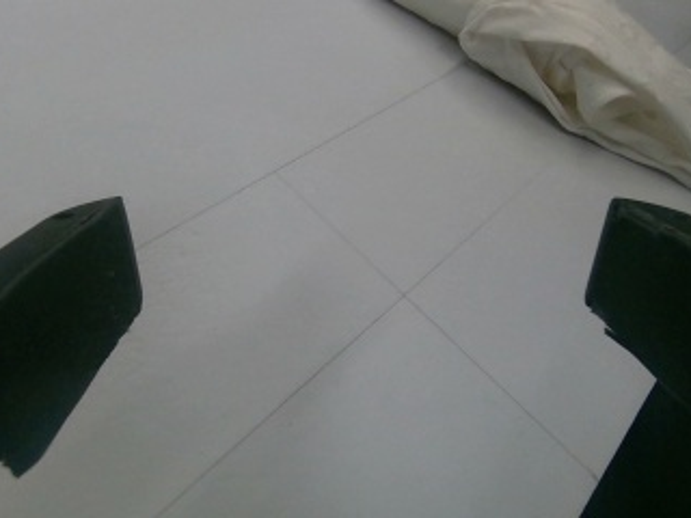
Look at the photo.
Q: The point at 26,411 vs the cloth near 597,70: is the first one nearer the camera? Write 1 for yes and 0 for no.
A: 1
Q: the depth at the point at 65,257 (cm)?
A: approx. 6.8 cm
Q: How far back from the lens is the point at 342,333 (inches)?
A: approx. 7.9 in
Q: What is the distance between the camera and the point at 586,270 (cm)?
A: approx. 24.3 cm
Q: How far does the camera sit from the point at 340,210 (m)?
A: approx. 0.234 m
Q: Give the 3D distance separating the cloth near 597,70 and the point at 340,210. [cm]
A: approx. 17.7 cm
